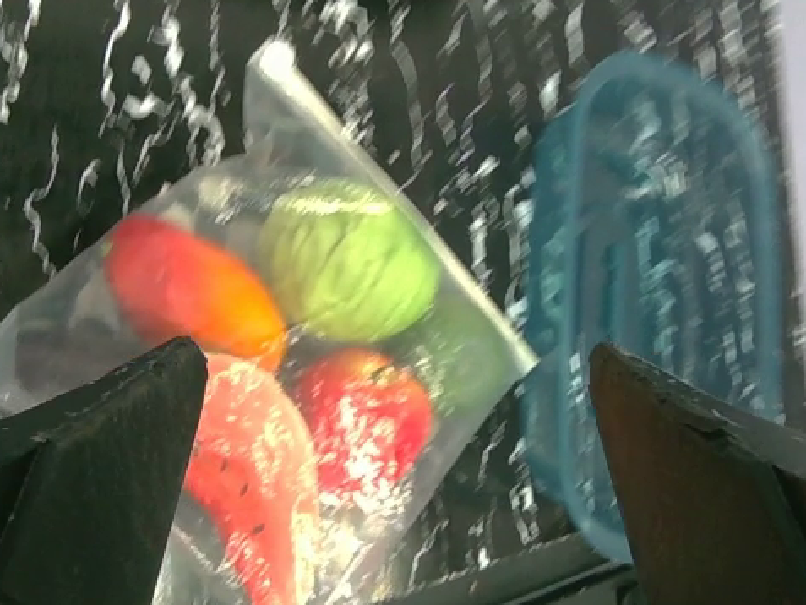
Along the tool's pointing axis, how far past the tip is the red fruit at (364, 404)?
3.2 inches
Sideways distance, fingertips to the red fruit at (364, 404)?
left by 0.9 inches
